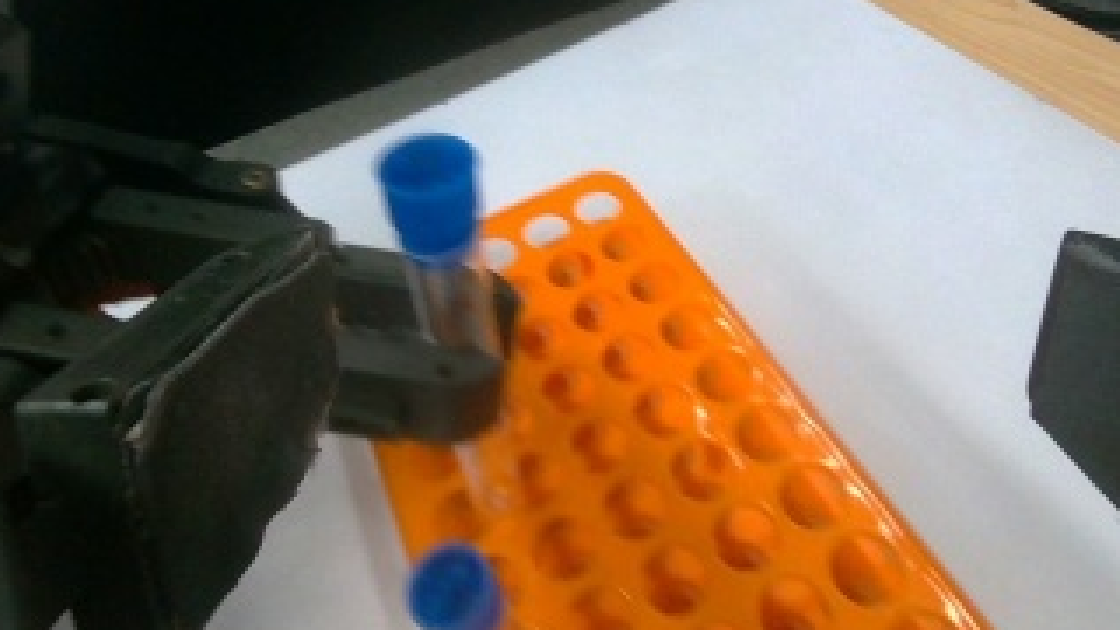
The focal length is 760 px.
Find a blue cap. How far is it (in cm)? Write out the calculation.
Position in the image: (453, 579)
Endpoints: (411, 591), (498, 591)
Span in pixels = 498 - 411 = 87 px
Physical span ≈ 1.8 cm
Depth = focal length · physical span / span in pixels = 760 · 1.8 / 87 = 15.7 cm
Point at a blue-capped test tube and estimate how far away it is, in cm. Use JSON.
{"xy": [453, 299], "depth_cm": 14.3}
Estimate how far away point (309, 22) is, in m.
1.03
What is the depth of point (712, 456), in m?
0.23
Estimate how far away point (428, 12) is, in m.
1.13
